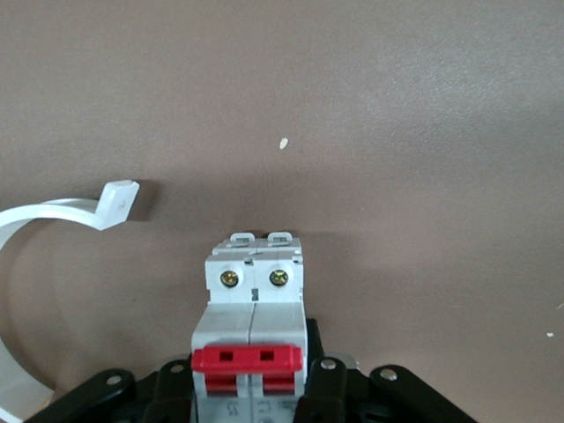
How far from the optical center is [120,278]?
0.17 meters

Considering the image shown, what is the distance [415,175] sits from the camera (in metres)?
0.15

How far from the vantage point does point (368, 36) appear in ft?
0.47

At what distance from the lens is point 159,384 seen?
4.19 inches

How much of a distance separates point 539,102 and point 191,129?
153 mm

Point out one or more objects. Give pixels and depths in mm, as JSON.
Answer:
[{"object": "breaker", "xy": [254, 304], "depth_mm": 124}]

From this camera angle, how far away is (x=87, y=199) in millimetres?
165

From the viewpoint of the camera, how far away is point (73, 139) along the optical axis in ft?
0.53

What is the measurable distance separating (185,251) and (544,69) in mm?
179

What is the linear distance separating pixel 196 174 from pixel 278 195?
0.132 ft

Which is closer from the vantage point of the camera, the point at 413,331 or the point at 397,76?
the point at 397,76

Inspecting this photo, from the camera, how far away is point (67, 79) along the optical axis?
15.6 centimetres

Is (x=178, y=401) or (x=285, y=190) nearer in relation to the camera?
(x=178, y=401)

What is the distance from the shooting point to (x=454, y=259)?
0.16 metres

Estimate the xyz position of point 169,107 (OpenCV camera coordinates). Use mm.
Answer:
(-52, -48, 155)

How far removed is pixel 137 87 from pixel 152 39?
0.072 ft

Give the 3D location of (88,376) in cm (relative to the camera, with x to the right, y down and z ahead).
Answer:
(-10.7, 9.0, 18.4)

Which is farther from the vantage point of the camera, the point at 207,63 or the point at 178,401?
the point at 207,63
